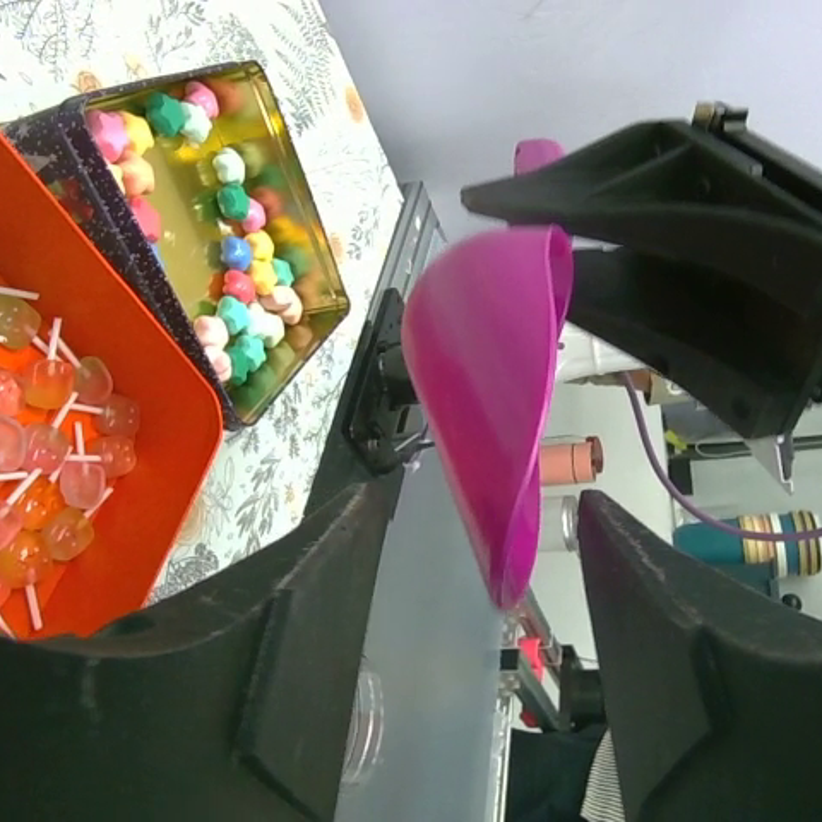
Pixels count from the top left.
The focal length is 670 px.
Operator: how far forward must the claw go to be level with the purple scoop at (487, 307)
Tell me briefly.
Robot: 4.7 cm along the approach axis.
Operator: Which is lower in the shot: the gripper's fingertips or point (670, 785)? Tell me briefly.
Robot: In the shot, point (670, 785) appears lower than the gripper's fingertips.
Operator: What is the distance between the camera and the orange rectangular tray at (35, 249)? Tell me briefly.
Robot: 27.3 cm, roughly.
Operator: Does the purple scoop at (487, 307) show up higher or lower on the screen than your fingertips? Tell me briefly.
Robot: In the picture, the purple scoop at (487, 307) appears higher than the fingertips.
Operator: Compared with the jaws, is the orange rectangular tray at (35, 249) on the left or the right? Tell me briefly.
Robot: The answer is left.
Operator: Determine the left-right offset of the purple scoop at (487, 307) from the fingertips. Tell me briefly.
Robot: 0.2 cm right or so.
